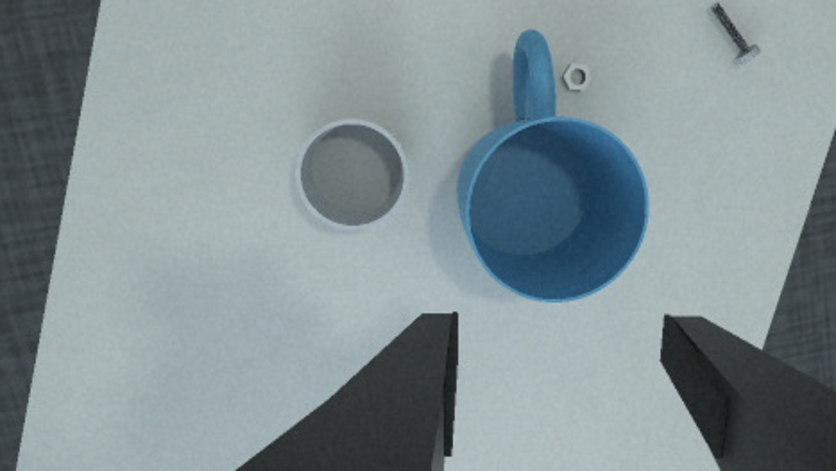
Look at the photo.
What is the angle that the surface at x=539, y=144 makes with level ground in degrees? about 0°
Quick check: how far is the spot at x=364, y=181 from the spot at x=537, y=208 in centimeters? about 9.1 centimeters
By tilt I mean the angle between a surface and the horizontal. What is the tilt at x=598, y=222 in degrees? about 86°
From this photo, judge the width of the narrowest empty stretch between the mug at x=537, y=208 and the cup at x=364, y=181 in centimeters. about 2.4 centimeters
